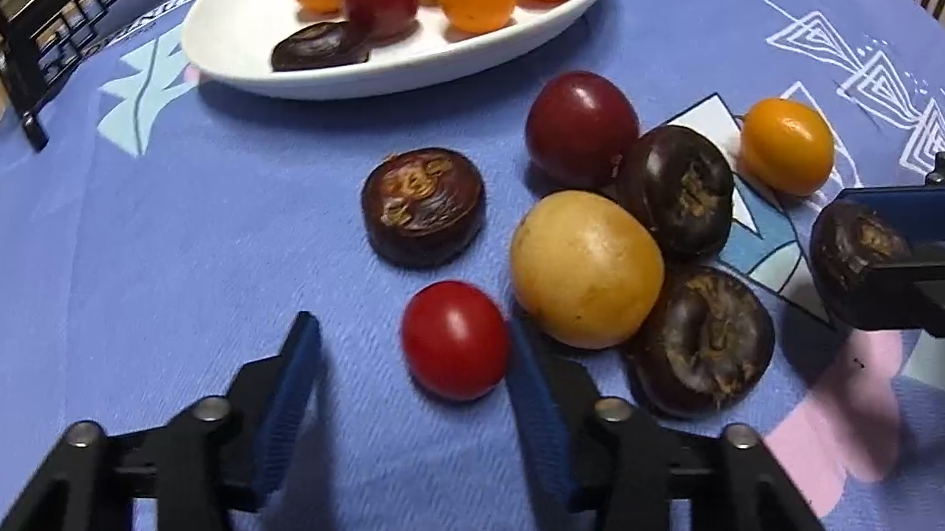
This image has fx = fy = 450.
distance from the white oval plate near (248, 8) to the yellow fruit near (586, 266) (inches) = 10.4
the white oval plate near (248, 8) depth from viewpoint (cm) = 26.1
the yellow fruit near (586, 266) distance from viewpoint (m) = 0.098
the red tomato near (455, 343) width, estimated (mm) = 26
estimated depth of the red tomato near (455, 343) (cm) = 10.4
